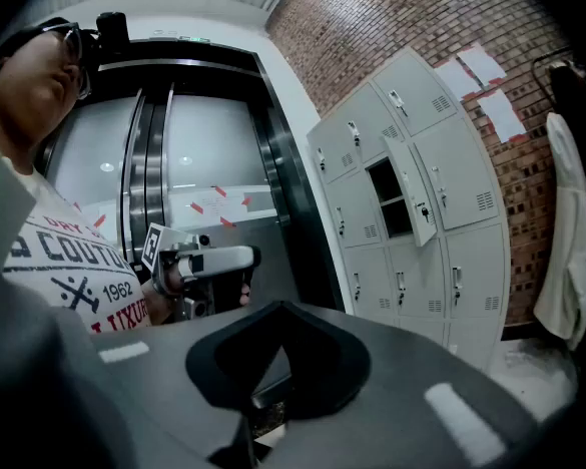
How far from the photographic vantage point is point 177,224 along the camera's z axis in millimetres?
706

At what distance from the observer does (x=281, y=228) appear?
1.073m

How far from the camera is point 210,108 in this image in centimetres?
91.3

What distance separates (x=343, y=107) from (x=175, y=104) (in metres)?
1.246

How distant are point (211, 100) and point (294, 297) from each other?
1731 mm

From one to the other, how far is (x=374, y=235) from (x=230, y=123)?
132.9 cm

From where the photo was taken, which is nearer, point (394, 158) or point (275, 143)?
point (394, 158)

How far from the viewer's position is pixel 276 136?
104.6cm

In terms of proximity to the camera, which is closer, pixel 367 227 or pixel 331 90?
pixel 367 227

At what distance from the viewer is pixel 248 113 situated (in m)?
1.113

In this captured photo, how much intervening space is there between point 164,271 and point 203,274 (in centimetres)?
7.1

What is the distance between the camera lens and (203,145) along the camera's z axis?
0.851 m

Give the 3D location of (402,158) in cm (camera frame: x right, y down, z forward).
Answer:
(43.2, -29.2, 48.4)

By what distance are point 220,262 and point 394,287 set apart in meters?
0.927

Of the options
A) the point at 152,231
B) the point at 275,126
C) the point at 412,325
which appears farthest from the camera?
the point at 275,126

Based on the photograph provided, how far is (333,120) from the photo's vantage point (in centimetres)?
84.1

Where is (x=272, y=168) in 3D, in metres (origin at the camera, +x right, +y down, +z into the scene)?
(-0.157, -0.517, 1.124)

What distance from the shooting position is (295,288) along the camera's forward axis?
1040 millimetres

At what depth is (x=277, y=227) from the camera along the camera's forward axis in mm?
1057

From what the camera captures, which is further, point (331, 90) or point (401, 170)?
point (331, 90)

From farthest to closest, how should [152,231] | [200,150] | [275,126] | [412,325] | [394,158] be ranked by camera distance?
[275,126], [200,150], [412,325], [394,158], [152,231]

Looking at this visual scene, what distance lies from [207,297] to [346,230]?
91.4cm

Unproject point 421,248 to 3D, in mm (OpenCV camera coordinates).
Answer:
(625, 71, 616)
